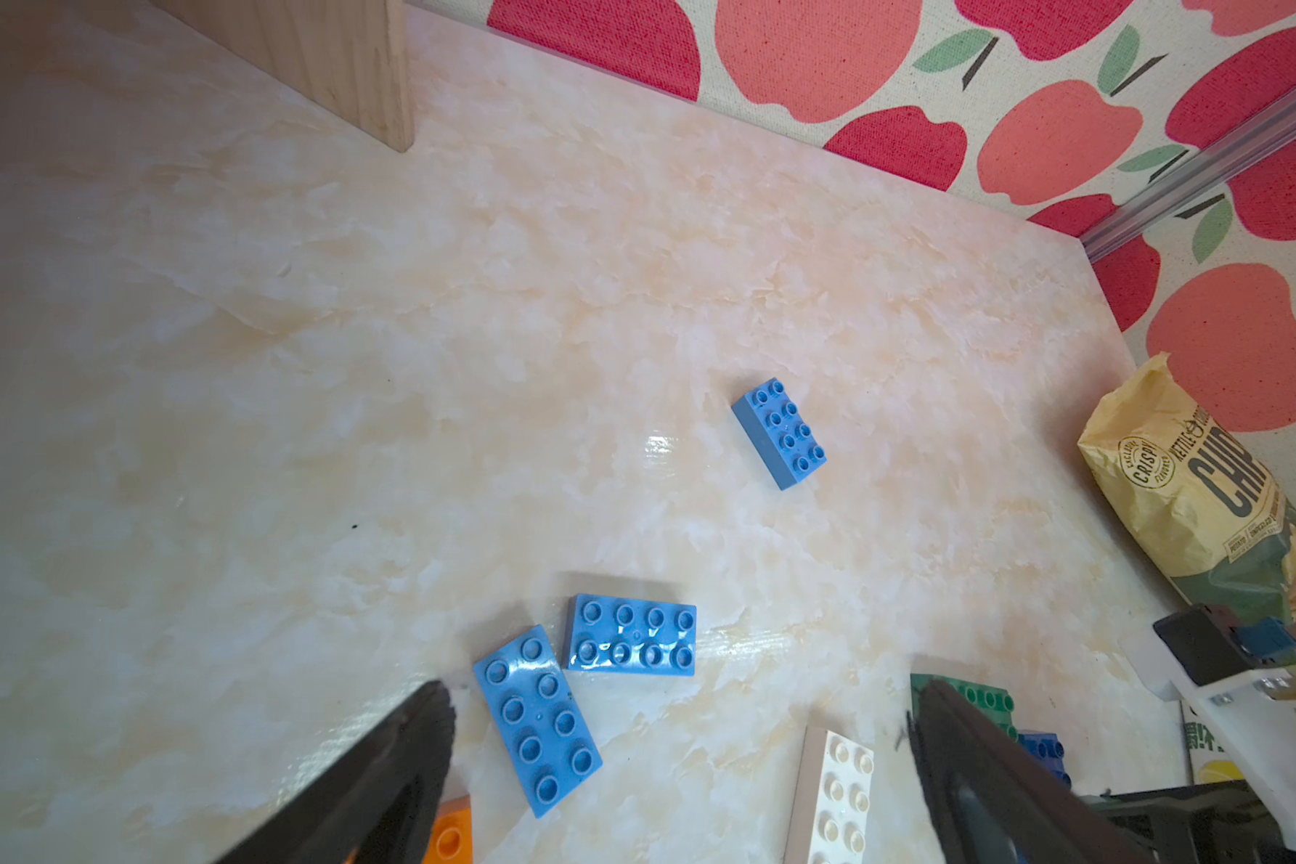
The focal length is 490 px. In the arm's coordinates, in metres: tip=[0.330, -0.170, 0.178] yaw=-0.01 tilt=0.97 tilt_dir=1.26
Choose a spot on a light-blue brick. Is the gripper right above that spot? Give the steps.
Light-blue brick: pixel (536, 719)
Going straight down, the gripper lands at: (559, 684)
Gap right in the image ≈ -0.008 m
Gap up in the image ≈ -0.013 m
Image right, in the arm's axes = (cos(yaw), sin(yaw)) = (cos(-0.01), sin(-0.01)) = (1.000, -0.010)
Image up, in the arm's axes = (-sin(yaw), cos(yaw)) = (0.010, 1.000)
Move = gap right · image right + gap up · image up = -0.008 · (1.000, -0.010) + (-0.013) · (0.010, 1.000) = (-0.008, -0.013) m
Target = tip + move = (0.330, -0.170) + (-0.008, -0.013) = (0.322, -0.183) m
Length of the move = √((-0.008)² + (-0.013)²) = 0.015 m
Lined up (within 0.02 m)? 0.015 < 0.02, so yes
